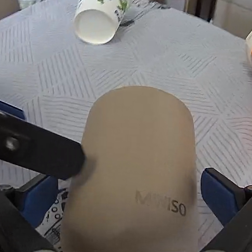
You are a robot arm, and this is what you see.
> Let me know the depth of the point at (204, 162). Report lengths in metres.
0.232
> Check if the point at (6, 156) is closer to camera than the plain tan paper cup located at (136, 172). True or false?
True
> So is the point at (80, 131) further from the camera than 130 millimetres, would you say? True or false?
True
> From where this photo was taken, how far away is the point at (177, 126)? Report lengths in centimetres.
14.9
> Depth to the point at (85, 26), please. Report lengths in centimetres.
33.2
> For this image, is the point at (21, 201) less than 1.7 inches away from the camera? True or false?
False
